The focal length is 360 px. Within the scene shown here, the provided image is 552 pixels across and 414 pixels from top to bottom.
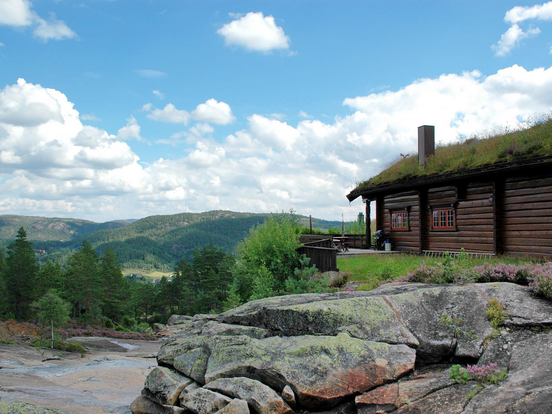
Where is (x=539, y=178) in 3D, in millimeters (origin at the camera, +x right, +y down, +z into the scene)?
(10849, -1161, 14844)

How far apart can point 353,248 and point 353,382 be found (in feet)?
68.0

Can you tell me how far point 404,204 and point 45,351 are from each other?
87.0 feet

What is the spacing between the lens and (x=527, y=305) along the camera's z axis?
6.38 m

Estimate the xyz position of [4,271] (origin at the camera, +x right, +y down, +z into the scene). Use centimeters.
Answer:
(-4197, 992, 5559)

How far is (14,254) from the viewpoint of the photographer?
174ft

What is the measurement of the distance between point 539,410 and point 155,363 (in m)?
21.9

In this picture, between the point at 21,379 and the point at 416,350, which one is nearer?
the point at 416,350

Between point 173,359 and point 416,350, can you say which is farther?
point 173,359

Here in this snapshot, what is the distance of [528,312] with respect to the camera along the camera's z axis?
6195mm

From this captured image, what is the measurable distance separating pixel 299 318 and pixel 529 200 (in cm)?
1324

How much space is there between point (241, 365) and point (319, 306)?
1.88 m

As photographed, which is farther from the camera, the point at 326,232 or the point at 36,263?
the point at 36,263

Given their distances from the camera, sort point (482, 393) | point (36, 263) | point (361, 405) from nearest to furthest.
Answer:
1. point (482, 393)
2. point (361, 405)
3. point (36, 263)

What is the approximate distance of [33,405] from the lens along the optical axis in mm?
7234

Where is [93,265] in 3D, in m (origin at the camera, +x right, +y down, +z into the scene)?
(-29.45, 9.44, 58.25)

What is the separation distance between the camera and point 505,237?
16.3 m

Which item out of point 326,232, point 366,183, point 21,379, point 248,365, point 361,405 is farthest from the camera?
point 326,232

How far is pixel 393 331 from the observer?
6.50m

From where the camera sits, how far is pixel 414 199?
70.6 ft

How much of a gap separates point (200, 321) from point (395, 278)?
19.9ft

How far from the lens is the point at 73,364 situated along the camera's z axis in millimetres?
21312

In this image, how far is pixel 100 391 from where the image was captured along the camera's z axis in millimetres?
13281
